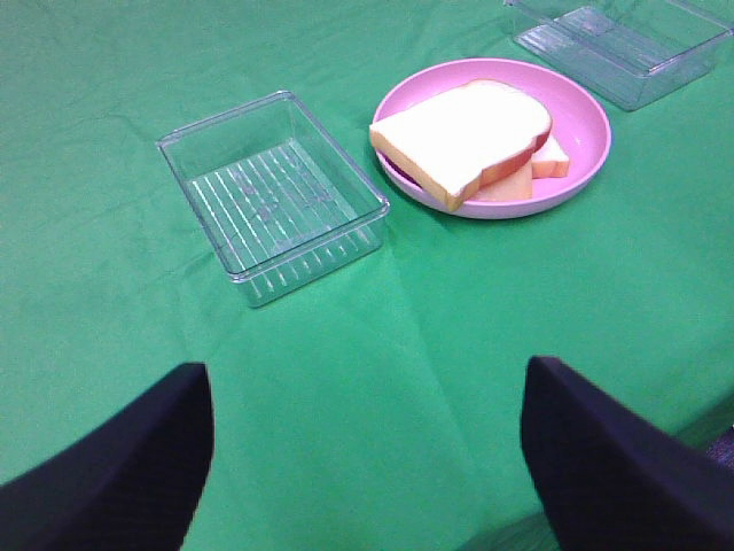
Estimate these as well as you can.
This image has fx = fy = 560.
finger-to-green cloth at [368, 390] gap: 0.27 m
